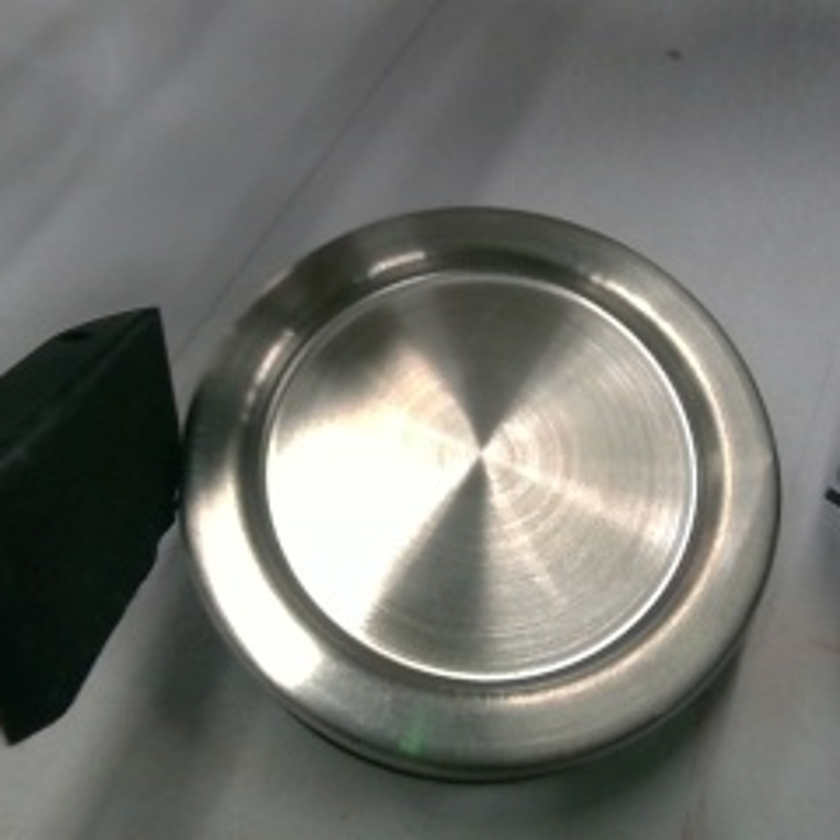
- Give me the range from the camera to the metal tin near (x=484, y=488). Answer in cm.
- 9.2 cm
- Wider than 10 cm? I mean the metal tin near (x=484, y=488). (yes/no)
- no
